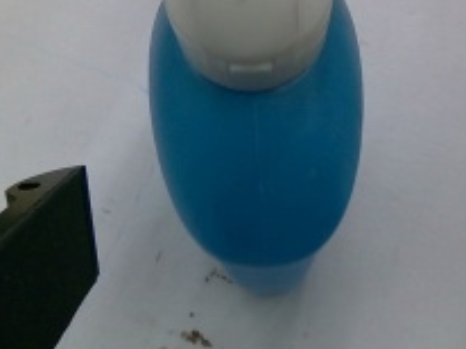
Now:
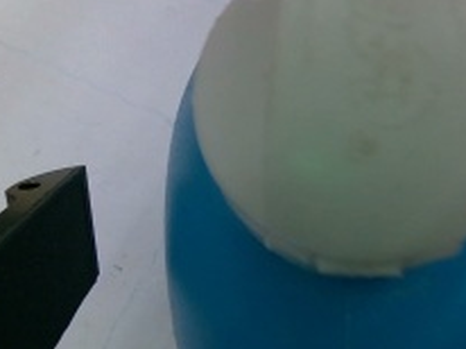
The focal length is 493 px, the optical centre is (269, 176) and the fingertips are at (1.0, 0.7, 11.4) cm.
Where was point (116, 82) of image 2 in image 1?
[92, 57]
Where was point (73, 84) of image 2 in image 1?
[54, 61]
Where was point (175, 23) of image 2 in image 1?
[139, 5]
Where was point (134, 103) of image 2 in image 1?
[109, 73]
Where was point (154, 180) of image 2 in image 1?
[132, 135]
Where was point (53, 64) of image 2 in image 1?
[35, 45]
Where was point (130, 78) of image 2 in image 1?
[103, 52]
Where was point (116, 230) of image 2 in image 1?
[101, 179]
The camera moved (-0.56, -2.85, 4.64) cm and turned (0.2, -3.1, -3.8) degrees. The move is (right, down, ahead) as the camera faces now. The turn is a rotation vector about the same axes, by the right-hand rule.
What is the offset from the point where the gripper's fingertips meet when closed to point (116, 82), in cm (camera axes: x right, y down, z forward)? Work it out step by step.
Match in image 1: (92, 57)
Lens distortion: small
Corrected for the turn = (92, 57) rotated by (-0.2, 3.1, 3.8) degrees = (130, 50)
Parallax in y = 50 - 82 = -32 px
Pixels from centre = 50 - 176 = -126 px
Depth = (focal length * move down - pixels from centre * move ahead) / parallax = (493 * (-2.85) - (-126) * 4.64) / (-32) = (-1405.05 - (-584.64)) / (-32) = -820.41 / (-32) = 25.6 cm
Right of the camera = (x - centre x) * depth / focal length = (116 - 269) * 25.6 / 493 = -7.9 cm
Down from the camera = (y - centre y) * depth / focal length = (82 - 176) * 25.6 / 493 = -4.9 cm
Offset = (right, down, depth) - fingertips = (-7.9, -4.9, 25.6) - (1.0, 0.7, 11.4) = (-8.9, -5.6, 14.2) cm
Would closing now pinch that exact spot? no
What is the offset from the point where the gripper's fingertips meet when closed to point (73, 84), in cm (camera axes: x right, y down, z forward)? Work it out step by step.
Match in image 1: (54, 61)
Lens distortion: small
Corrected for the turn = (54, 61) rotated by (-0.2, 3.1, 3.8) degrees = (93, 52)
Parallax in y = 52 - 84 = -32 px
Pixels from centre = 52 - 176 = -124 px
Depth = (focal length * move down - pixels from centre * move ahead) / parallax = (493 * (-2.85) - (-124) * 4.64) / (-32) = (-1405.05 - (-575.36)) / (-32) = -829.69 / (-32) = 25.9 cm
Right of the camera = (x - centre x) * depth / focal length = (73 - 269) * 25.9 / 493 = -10.3 cm
Down from the camera = (y - centre y) * depth / focal length = (84 - 176) * 25.9 / 493 = -4.8 cm
Offset = (right, down, depth) - fingertips = (-10.3, -4.8, 25.9) - (1.0, 0.7, 11.4) = (-11.3, -5.5, 14.5) cm
Would closing now pinch that exact spot? no
